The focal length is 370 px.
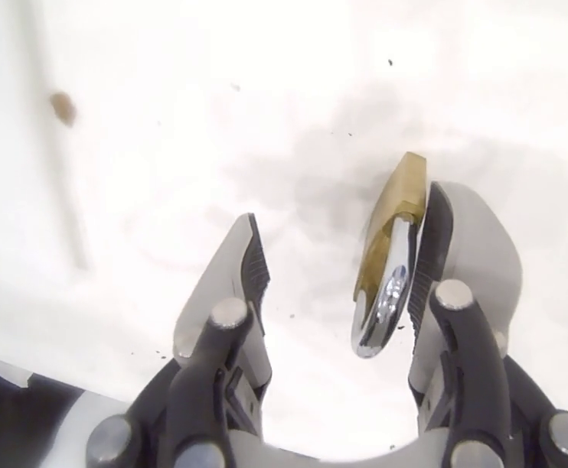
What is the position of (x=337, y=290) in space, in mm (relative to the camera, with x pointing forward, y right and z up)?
(168, 24, -26)

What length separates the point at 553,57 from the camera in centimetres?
8.8

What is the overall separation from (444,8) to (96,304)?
229 mm

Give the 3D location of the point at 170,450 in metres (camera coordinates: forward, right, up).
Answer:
(0.069, -0.020, -0.038)

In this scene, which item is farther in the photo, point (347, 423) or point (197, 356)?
point (347, 423)

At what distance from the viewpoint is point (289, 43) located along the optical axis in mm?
111

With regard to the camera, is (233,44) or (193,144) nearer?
(233,44)

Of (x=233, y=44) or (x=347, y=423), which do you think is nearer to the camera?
(x=233, y=44)

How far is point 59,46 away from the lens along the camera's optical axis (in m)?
0.135

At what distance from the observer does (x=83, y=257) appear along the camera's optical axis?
0.677 feet

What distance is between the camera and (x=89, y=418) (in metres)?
0.373

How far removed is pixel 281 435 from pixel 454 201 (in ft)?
0.801

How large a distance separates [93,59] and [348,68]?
89 mm

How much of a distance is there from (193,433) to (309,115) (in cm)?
9.5

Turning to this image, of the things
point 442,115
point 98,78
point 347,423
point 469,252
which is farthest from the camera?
point 347,423

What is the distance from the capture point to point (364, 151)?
12.4 centimetres

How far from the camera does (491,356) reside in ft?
0.221

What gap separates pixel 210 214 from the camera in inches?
6.41

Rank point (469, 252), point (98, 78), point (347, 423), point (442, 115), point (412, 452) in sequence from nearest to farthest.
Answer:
1. point (412, 452)
2. point (469, 252)
3. point (442, 115)
4. point (98, 78)
5. point (347, 423)

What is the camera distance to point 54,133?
0.160 m

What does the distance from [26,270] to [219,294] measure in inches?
7.13

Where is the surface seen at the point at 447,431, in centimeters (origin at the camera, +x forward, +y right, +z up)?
(6.1, 2.8, -3.5)

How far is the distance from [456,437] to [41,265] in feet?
0.753
